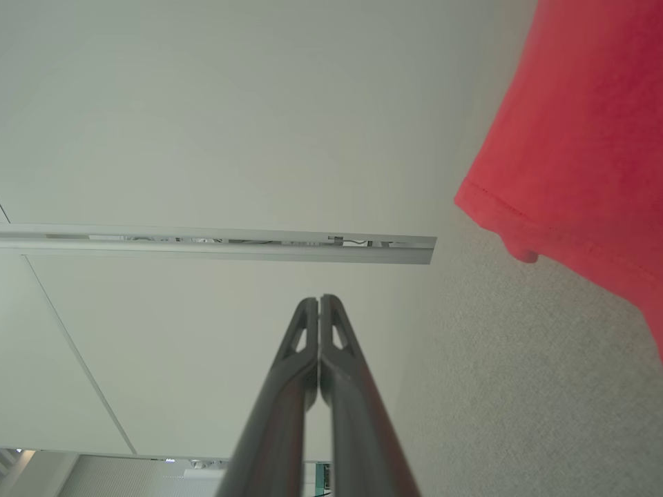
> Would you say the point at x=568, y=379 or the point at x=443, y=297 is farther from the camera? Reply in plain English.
My answer is the point at x=443, y=297.
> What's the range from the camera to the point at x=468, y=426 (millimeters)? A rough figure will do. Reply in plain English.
Its depth is about 299 millimetres.
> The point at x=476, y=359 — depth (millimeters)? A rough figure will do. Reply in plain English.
The point at x=476, y=359 sits about 293 millimetres away.
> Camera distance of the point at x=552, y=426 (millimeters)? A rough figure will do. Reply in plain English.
About 201 millimetres.
